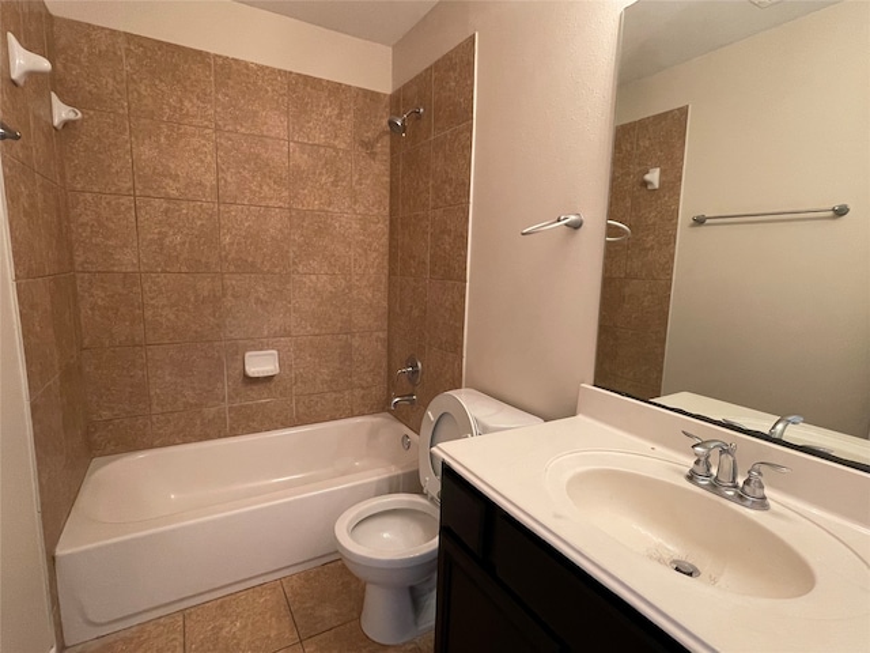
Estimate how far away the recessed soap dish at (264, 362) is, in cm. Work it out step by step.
Edges: (243, 365), (280, 365)
Real size ~ 18.6 cm
Apparent size = 280 - 243 = 37 px
Focal length ~ 420 px
Distance from the camera = focal length * real size / apparent size = 420 * 18.6 / 37 = 211.1 cm
